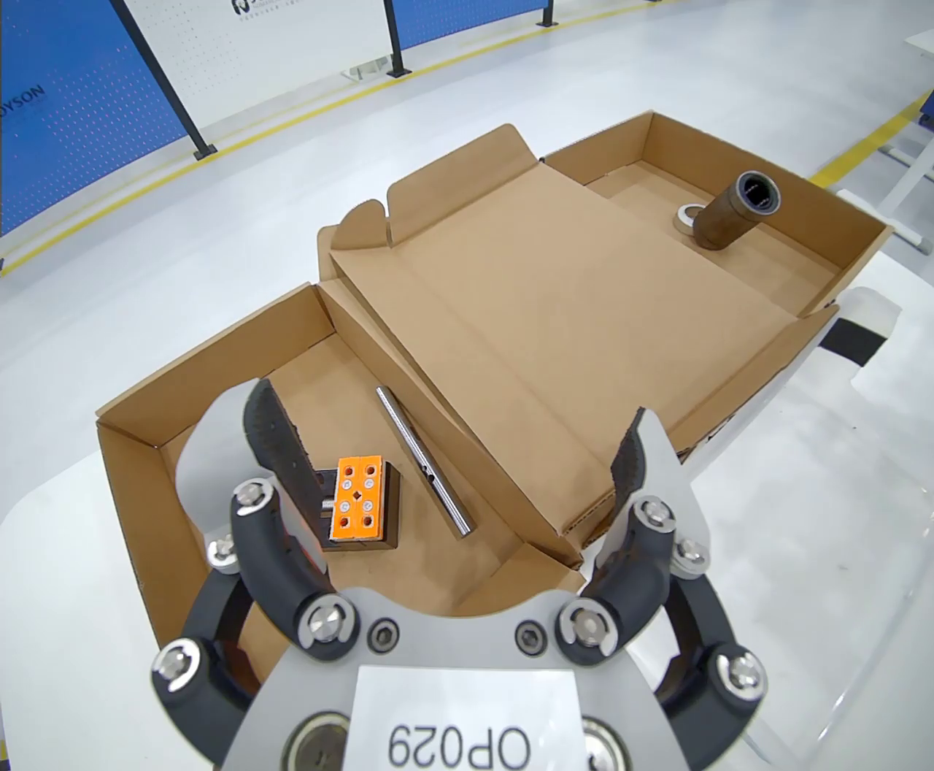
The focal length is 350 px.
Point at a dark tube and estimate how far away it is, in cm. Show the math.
Location: (737, 208)
Endpoints: (722, 191), (746, 232)
Size in pixels = √((746 - 722)² + (232 - 191)²) = 48 px
Physical size ≈ 5.0 cm
Distance = focal length · physical size / size in pixels = 350 · 5.0 / 48 = 36.5 cm
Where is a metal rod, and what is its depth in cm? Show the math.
Location: (427, 463)
Endpoints: (379, 386), (470, 534)
Size in pixels = √((470 - 379)² + (534 - 386)²) = 174 px
Physical size ≈ 15.2 cm
Distance = focal length · physical size / size in pixels = 350 · 15.2 / 174 = 30.6 cm
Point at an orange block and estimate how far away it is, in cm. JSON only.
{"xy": [357, 500], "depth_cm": 23.6}
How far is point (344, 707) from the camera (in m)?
0.05
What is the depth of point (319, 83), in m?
2.44
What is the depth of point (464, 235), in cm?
35.5
